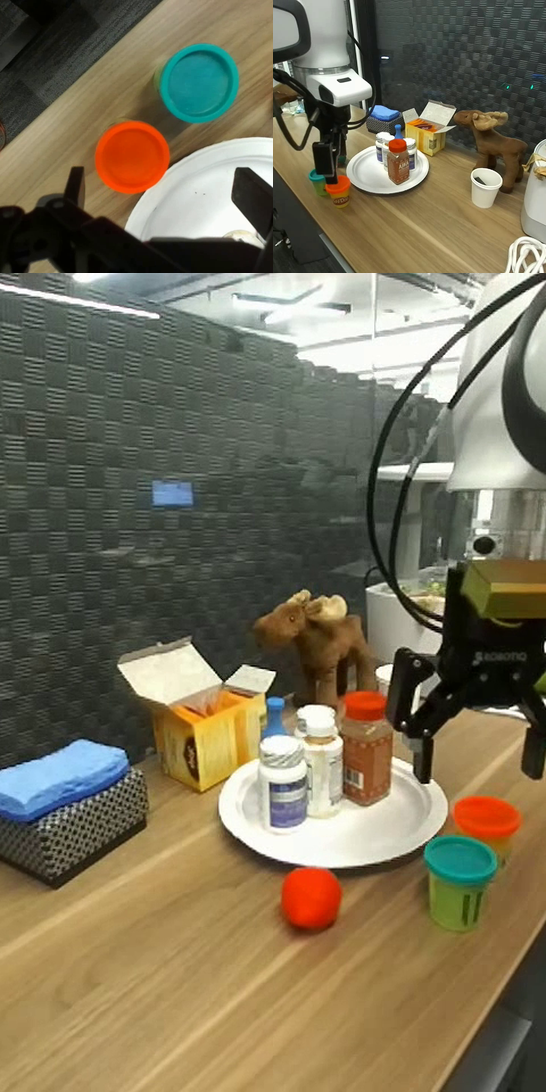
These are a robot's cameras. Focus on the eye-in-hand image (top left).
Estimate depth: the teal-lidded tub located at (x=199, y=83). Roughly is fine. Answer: 18 centimeters
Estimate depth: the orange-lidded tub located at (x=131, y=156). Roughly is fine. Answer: 19 centimeters
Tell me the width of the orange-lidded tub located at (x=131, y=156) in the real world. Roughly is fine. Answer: 5 centimeters
